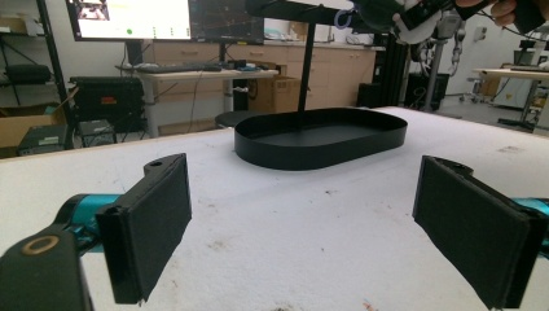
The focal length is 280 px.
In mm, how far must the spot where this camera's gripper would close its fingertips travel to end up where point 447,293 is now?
137

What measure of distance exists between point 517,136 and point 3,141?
7.469ft

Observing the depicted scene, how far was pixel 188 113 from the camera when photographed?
1936 mm

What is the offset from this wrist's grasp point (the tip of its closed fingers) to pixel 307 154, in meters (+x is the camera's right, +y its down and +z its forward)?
(0.030, -0.009, 0.227)

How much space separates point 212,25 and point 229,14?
12.4cm

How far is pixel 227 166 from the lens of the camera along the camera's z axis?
359 millimetres

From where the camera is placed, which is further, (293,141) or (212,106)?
(212,106)

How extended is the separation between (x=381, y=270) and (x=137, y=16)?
5.164 ft

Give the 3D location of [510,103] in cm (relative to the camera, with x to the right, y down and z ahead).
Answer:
(265.7, -59.4, 313.7)

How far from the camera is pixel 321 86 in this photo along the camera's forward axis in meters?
2.711

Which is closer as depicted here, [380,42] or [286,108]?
[286,108]

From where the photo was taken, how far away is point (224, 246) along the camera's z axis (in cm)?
20.7

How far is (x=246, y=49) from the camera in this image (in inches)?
88.05

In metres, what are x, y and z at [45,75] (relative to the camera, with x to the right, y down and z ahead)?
(-1.780, -0.622, 2.169)

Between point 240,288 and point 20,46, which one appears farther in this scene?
point 20,46

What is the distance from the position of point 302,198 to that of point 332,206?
31mm

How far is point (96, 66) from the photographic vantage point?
2.222 m

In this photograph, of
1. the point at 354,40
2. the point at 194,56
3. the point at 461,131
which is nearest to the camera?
the point at 461,131

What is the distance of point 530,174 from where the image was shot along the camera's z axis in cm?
37.5

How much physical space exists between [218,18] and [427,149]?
151.4 centimetres

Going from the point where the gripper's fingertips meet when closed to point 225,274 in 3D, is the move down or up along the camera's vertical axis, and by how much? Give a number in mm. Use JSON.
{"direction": "down", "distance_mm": 69}

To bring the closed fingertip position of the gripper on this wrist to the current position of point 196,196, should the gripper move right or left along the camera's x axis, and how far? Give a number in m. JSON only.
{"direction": "left", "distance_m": 0.088}

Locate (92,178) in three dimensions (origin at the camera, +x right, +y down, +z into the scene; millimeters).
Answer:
(-203, 25, 311)

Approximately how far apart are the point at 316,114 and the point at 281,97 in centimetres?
162.5

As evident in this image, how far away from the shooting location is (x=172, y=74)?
1.460 m

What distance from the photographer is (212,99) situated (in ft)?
6.520

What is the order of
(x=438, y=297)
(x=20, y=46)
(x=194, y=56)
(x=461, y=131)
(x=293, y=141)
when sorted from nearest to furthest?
(x=438, y=297) < (x=293, y=141) < (x=461, y=131) < (x=194, y=56) < (x=20, y=46)
